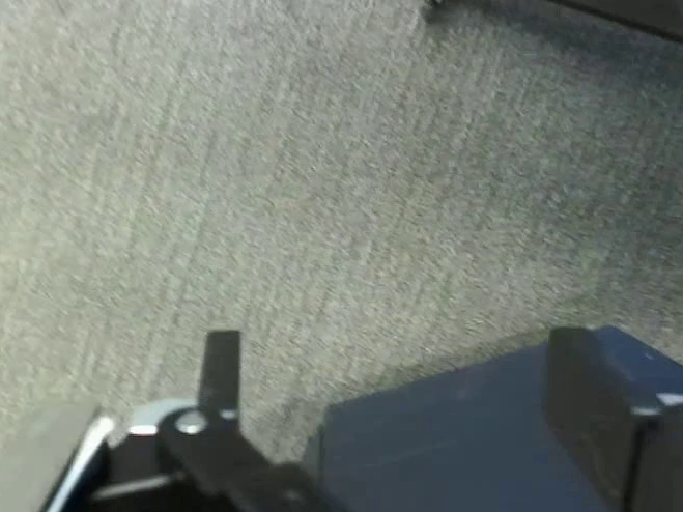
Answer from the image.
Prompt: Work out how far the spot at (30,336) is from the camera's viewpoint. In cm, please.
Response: Approximately 89.0 cm.

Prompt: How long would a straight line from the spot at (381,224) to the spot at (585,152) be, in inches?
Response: They're about 9.2 in apart.

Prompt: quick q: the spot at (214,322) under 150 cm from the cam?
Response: Yes.

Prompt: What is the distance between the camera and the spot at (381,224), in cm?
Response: It's 88.0 cm away.

